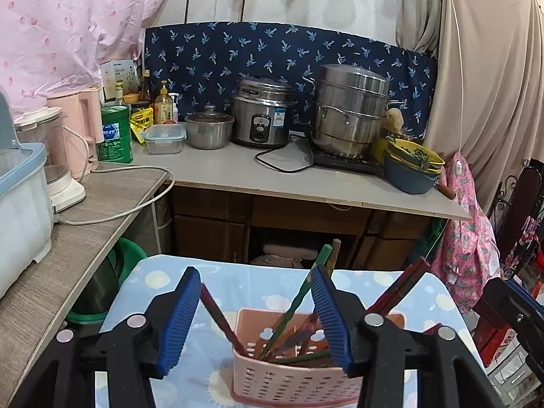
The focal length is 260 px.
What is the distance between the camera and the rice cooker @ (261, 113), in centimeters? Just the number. 90.1
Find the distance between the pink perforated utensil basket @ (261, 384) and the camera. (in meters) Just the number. 0.224
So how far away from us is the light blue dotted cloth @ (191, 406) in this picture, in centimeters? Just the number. 25.0
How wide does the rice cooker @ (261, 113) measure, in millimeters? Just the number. 228
